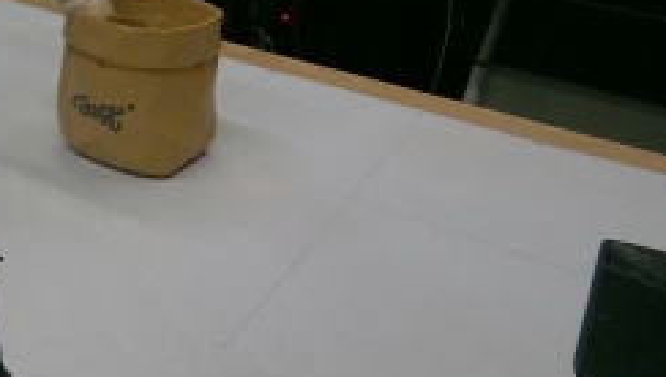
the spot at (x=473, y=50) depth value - 169 cm
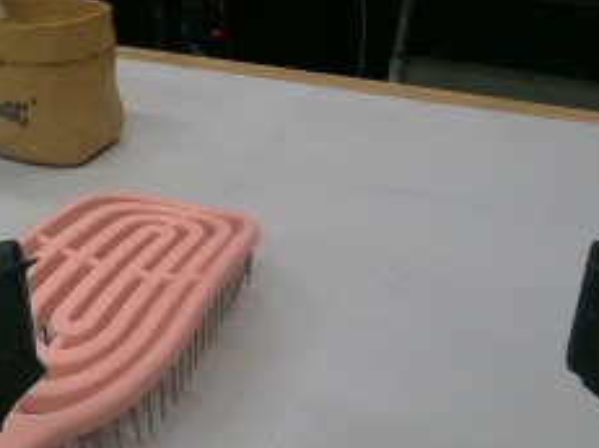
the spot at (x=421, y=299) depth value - 23 cm
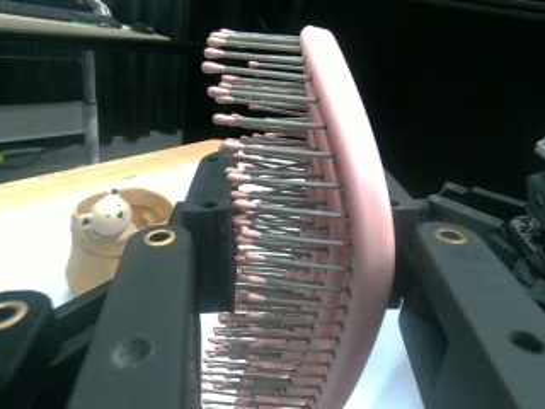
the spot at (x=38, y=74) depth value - 151 cm
